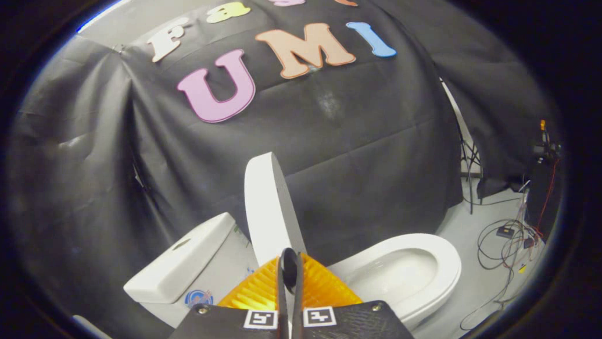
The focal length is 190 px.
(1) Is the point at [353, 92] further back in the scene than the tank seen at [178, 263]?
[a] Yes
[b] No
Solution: [a]
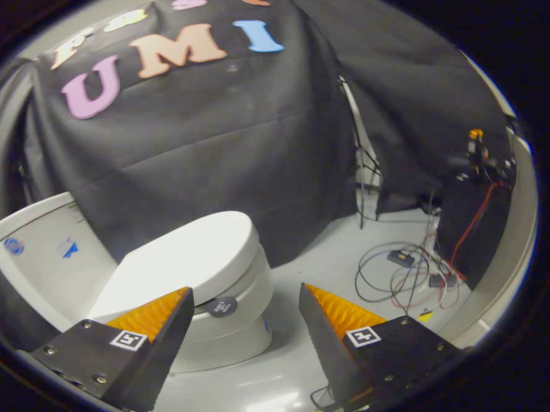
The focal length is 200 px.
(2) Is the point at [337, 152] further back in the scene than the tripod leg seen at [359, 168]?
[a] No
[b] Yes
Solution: [a]
